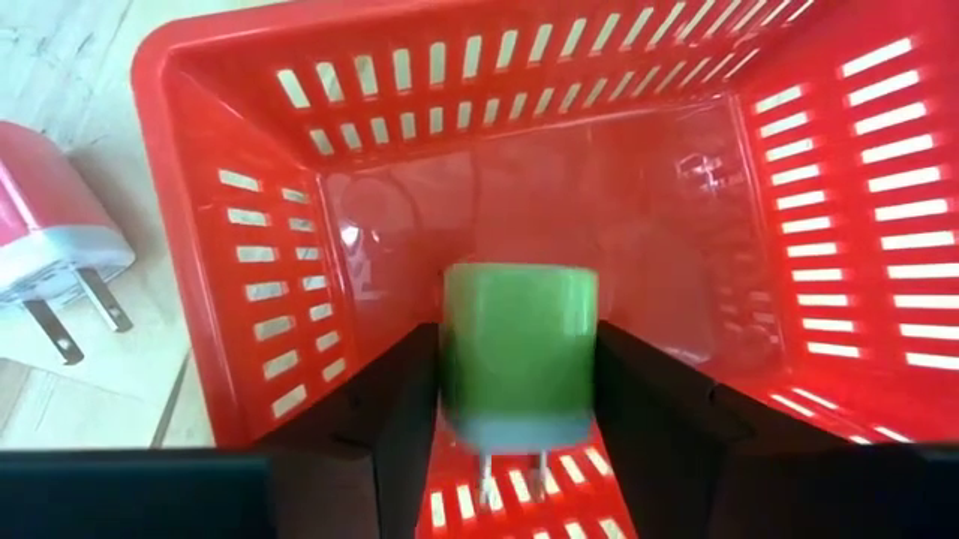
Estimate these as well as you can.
Using the gripper's own axes, the move from the fingertips to the pink-and-white plug adapter is 10 cm to the left, 2 cm up and 0 cm back.
